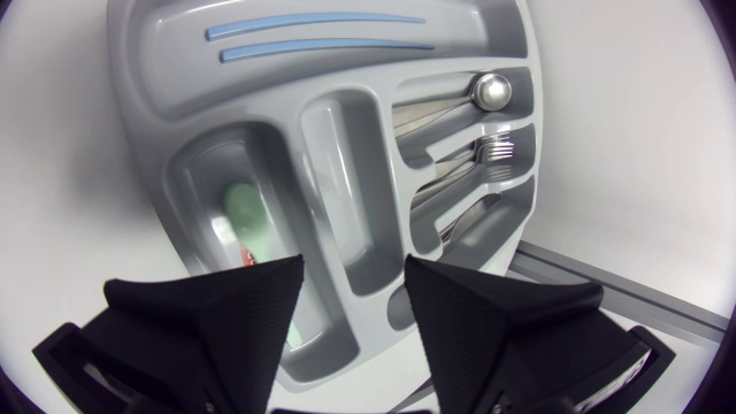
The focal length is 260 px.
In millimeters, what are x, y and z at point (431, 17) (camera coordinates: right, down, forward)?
(69, -163, 196)

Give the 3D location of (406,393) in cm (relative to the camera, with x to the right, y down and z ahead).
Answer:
(8.4, 34.2, 34.5)

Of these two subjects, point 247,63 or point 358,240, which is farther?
point 358,240

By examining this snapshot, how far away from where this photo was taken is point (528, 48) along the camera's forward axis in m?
0.21

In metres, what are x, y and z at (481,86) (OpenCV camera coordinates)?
(0.132, -0.114, 0.240)

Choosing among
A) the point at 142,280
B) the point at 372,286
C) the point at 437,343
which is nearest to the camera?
the point at 437,343

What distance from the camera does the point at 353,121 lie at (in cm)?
14.5

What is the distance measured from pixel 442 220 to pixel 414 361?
24.0cm

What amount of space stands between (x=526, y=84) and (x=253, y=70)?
11.04 inches

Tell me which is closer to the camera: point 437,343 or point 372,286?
point 437,343

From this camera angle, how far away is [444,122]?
221 millimetres

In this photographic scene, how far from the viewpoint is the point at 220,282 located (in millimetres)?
61

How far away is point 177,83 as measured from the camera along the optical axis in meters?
0.10

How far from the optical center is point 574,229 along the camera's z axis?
0.54m

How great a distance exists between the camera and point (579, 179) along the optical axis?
18.76 inches

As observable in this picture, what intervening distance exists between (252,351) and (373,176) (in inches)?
4.57

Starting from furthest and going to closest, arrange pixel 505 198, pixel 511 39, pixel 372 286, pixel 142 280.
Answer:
pixel 505 198, pixel 511 39, pixel 372 286, pixel 142 280

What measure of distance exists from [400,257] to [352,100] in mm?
103

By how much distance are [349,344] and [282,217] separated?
0.374 feet

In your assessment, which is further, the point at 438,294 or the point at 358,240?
the point at 358,240

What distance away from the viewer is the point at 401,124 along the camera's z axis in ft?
0.64

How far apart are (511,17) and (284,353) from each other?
400 mm

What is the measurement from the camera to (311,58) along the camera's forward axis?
0.14m
